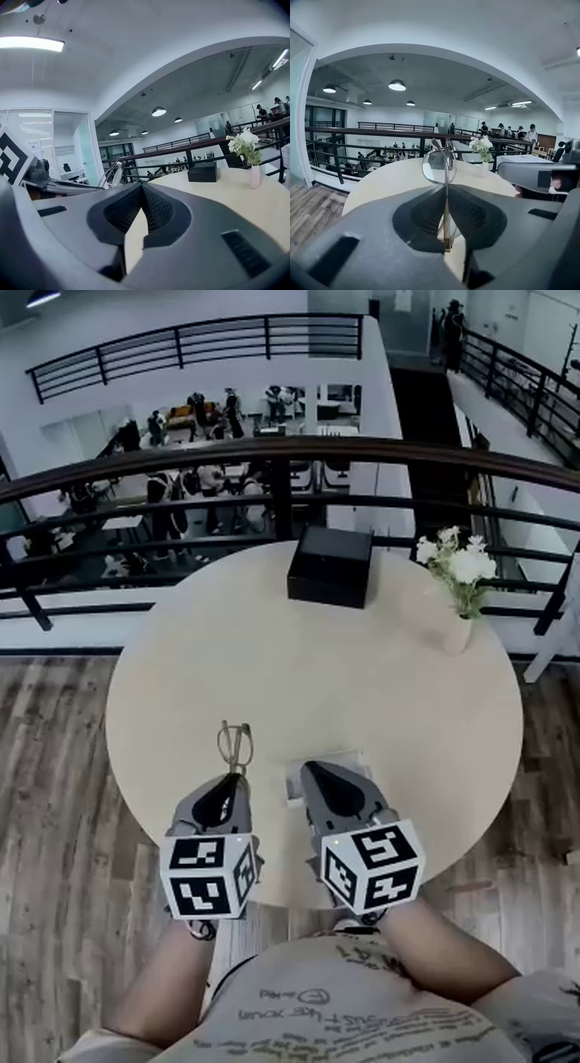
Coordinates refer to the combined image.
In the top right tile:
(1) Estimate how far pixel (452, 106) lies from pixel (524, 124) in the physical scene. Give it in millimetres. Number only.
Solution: 4439
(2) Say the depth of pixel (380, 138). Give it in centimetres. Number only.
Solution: 518.1
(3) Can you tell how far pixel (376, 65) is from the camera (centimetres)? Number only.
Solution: 238.3
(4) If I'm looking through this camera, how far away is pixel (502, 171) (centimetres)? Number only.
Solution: 10.8
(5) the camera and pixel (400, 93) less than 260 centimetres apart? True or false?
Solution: False.
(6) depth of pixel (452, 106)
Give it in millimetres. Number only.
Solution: 5516
